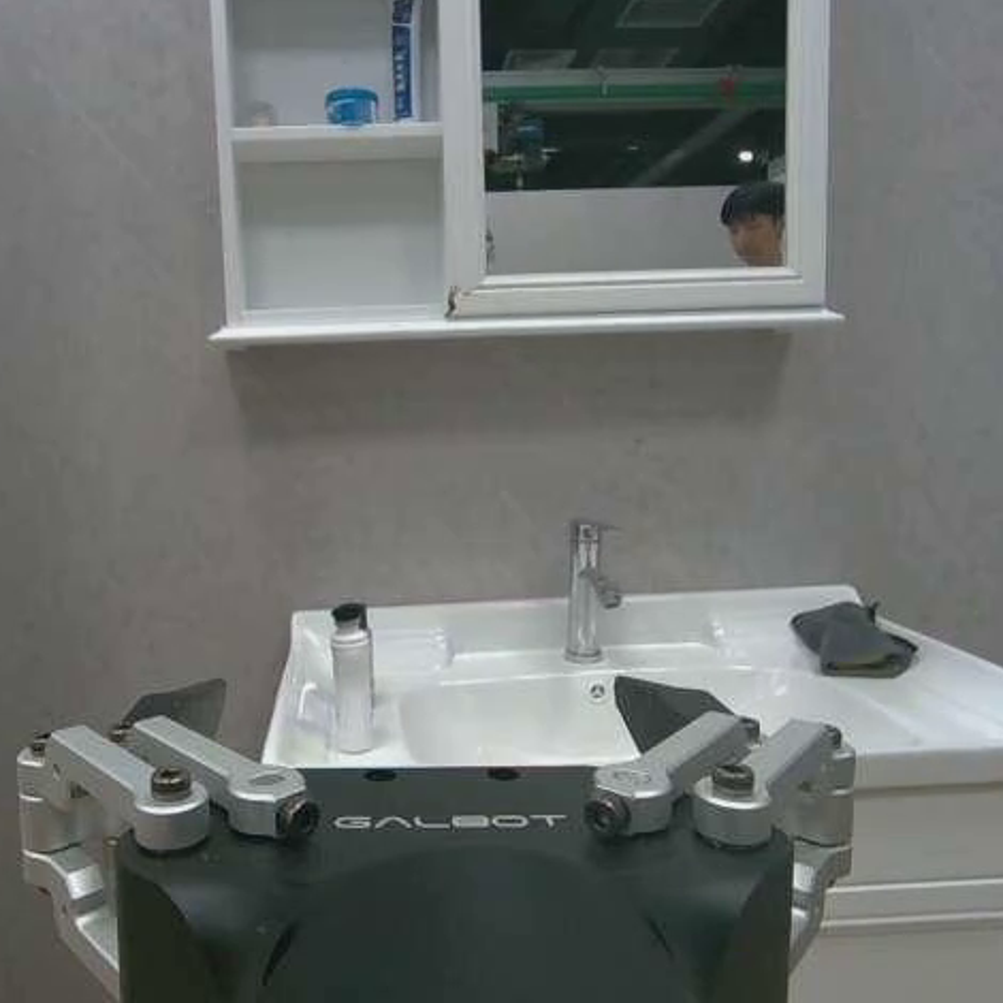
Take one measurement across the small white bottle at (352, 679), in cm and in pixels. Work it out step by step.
Real size ≈ 13.7 cm
Edge pixels: (351, 604), (354, 752)
Apparent size = √((354 - 351)² + (752 - 604)²) = 148 px
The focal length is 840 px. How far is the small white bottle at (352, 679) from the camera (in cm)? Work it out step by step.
Distance from the camera = focal length × real size / apparent size = 840 × 13.7 / 148 = 77.8 cm
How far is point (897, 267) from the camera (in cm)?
102.0
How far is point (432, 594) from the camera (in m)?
1.061
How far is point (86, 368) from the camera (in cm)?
98.6
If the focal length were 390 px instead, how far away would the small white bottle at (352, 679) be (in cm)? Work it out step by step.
Distance from the camera = focal length × real size / apparent size = 390 × 13.7 / 148 = 36.1 cm
